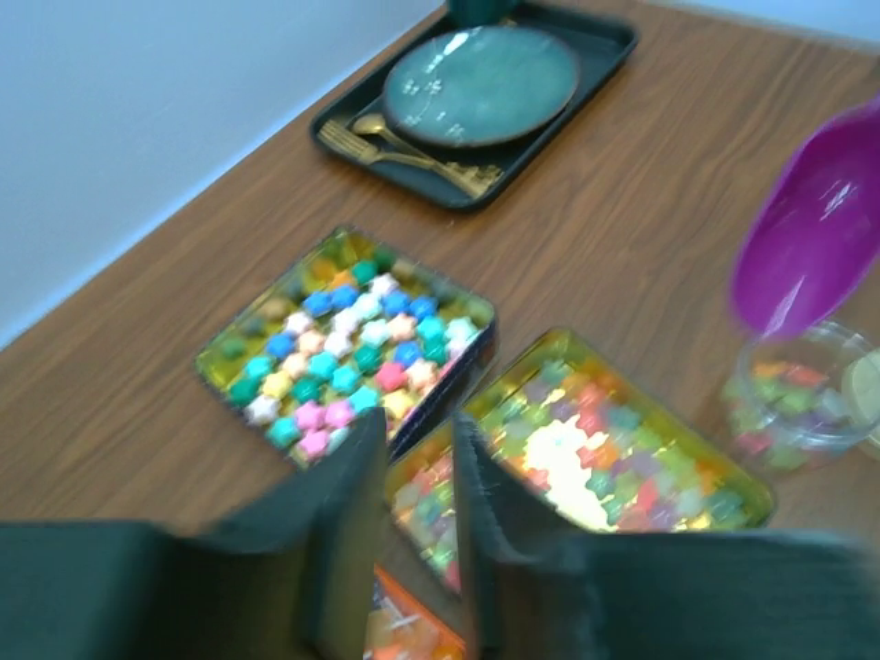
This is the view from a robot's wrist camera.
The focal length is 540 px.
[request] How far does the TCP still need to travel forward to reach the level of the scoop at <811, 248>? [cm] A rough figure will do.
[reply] 14 cm
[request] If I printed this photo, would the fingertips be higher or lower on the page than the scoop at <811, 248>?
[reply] lower
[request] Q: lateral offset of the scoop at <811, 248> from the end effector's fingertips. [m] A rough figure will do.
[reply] right by 0.20 m
